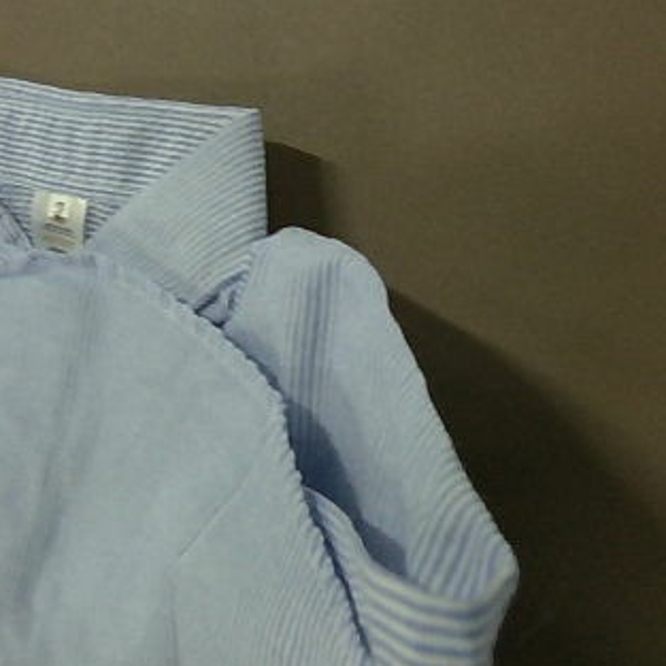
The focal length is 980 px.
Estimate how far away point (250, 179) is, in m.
0.289
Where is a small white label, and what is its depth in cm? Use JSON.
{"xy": [58, 213], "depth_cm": 32.3}
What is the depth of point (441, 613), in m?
0.163
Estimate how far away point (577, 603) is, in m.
0.275
